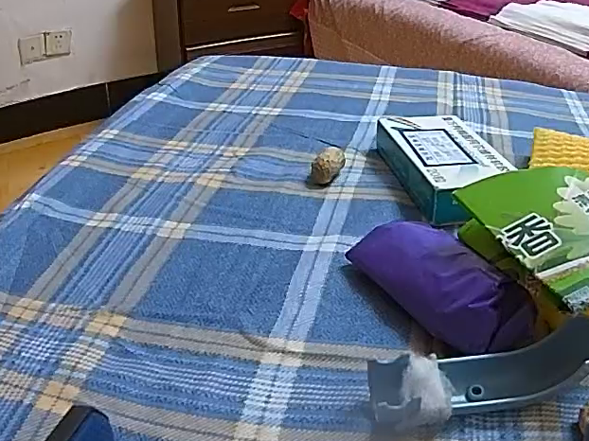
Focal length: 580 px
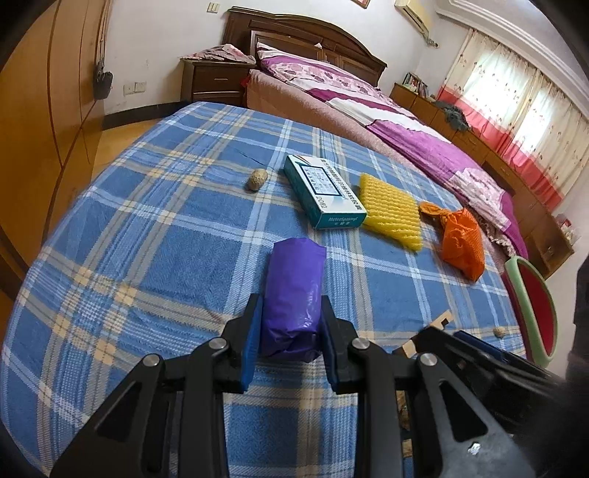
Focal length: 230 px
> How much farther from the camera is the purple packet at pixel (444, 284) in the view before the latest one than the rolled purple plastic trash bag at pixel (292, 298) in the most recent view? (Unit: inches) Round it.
3
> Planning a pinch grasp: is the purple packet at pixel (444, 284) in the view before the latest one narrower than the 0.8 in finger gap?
No.
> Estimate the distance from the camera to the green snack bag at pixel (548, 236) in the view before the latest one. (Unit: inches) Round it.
7
